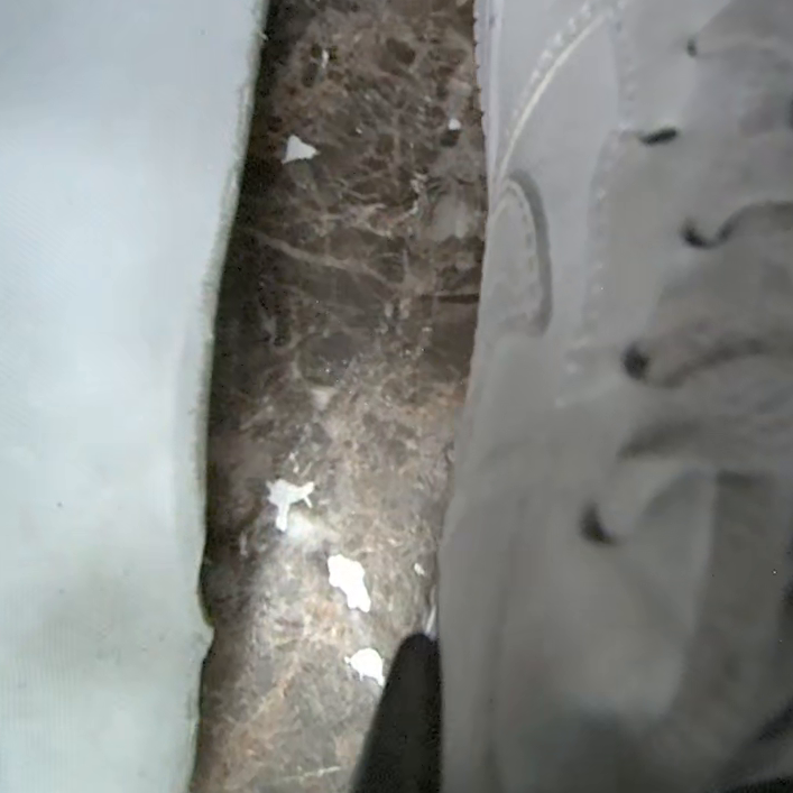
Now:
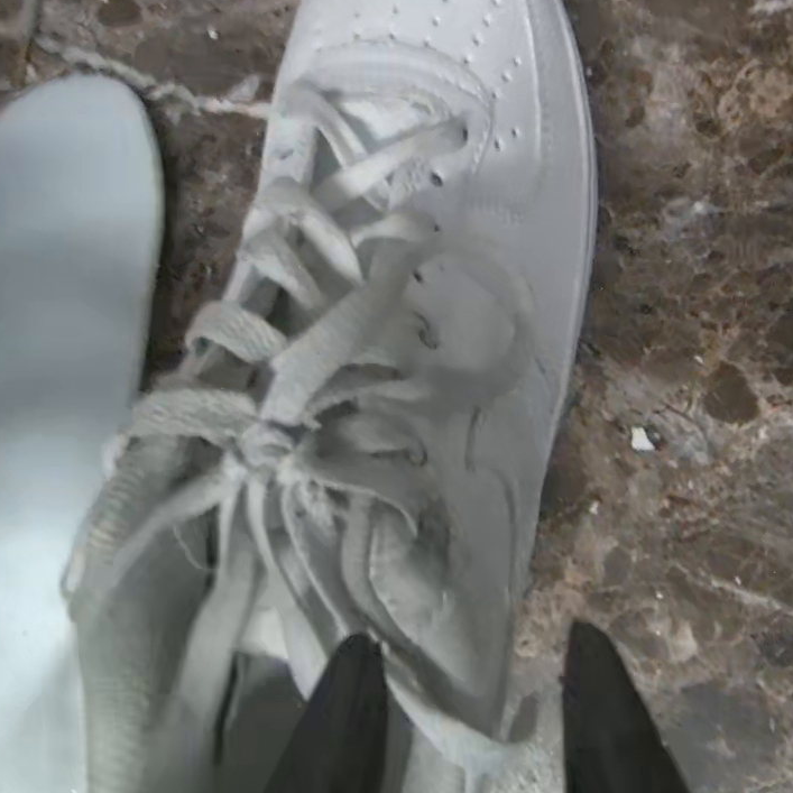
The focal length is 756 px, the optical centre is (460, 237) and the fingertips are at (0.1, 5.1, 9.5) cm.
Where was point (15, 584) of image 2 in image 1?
[48, 442]
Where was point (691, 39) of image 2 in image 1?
out of view
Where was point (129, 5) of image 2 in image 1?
out of view
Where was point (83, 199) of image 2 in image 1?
out of view
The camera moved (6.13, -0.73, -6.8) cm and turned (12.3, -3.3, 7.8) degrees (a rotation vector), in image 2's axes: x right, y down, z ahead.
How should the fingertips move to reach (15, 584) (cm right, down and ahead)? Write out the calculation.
In image 1: (48, 442)
Lens distortion: small
Corrected for the turn = (48, 442) rotated by (-12.3, 3.3, -7.8) degrees = (112, 677)
Disparity in x = 112 - 15 = 97 px
Pixels from centre = 112 - 460 = -348 px
Depth = (focal length · move right - pixels from centre · move ahead) / disparity = (756 · 6.13 - (-348) · (-6.8)) / 97 = (4634.28 - 2366.4) / 97 = 2267.88 / 97 = 23.4 cm
Right of the camera ≈ -13.8 cm
Down from the camera ≈ 10.0 cm
Offset = (right, down, depth) - fingertips = (-13.8, 10.0, 23.4) - (0.1, 5.1, 9.5) = (-13.9, 4.9, 13.9) cm
Between the fingers? no
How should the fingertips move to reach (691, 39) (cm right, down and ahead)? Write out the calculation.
In image 1: out of view, so can't triangulate
Estimated depth ≈ 25.4 cm
Right of the camera ≈ 7.8 cm
Down from the camera ≈ -6.2 cm
Offset = (right, down, depth) - fingertips = (7.8, -6.2, 25.4) - (0.1, 5.1, 9.5) = (7.7, -11.3, 15.9) cm
Between the fingers? no
